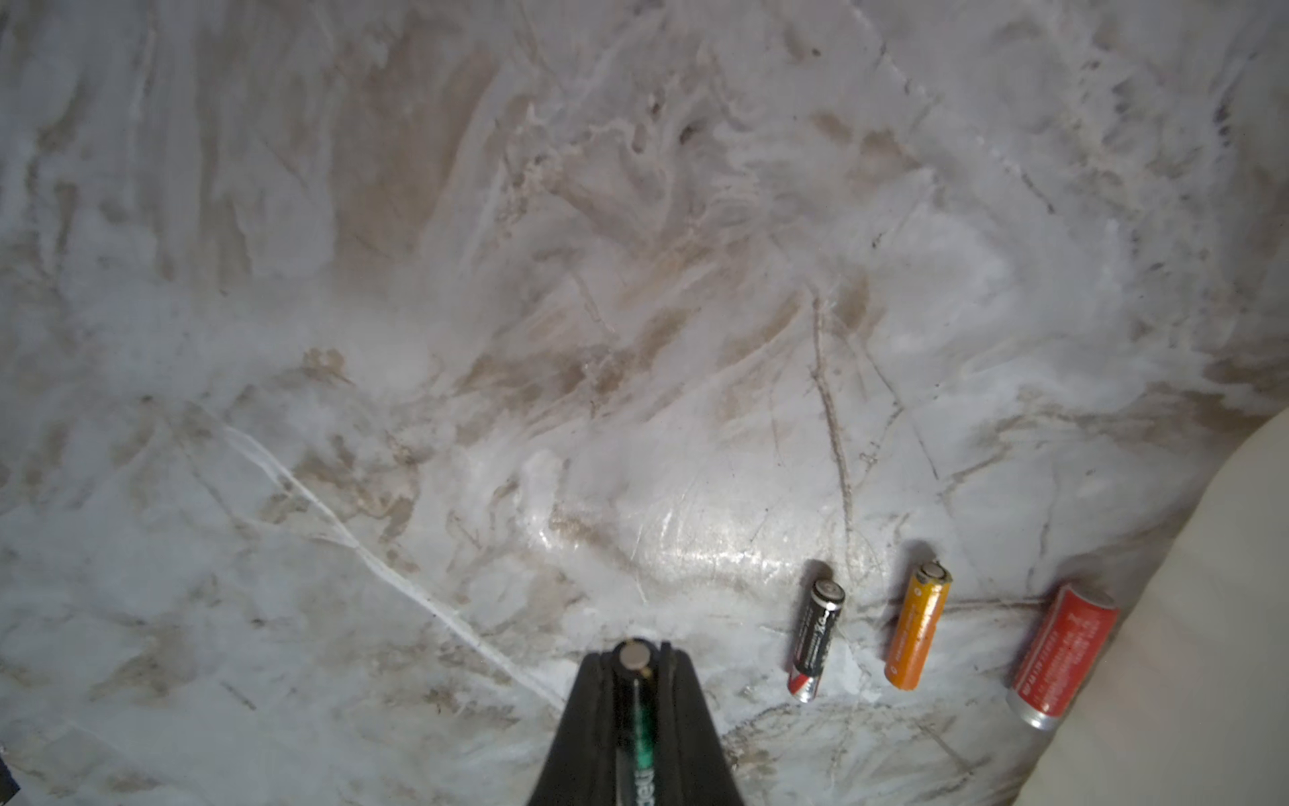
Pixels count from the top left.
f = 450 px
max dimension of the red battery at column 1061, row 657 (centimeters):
4.9
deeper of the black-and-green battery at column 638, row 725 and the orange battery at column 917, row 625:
orange battery
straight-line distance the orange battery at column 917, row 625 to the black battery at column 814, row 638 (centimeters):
3.3
